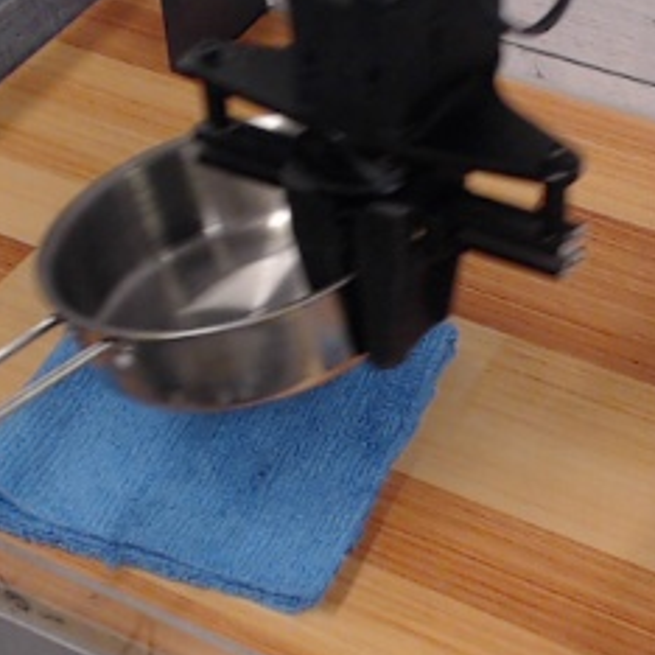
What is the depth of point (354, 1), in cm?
35.1
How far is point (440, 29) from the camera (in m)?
0.37
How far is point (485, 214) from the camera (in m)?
0.38
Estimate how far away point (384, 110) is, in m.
0.36
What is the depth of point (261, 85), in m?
0.39
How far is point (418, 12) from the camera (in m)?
0.36
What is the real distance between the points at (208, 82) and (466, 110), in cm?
6.6
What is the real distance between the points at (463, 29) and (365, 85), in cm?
2.9
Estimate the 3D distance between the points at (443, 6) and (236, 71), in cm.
5.5
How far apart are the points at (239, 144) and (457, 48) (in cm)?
6.1
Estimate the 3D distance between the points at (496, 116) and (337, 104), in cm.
3.5
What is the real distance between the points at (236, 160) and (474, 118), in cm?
6.7
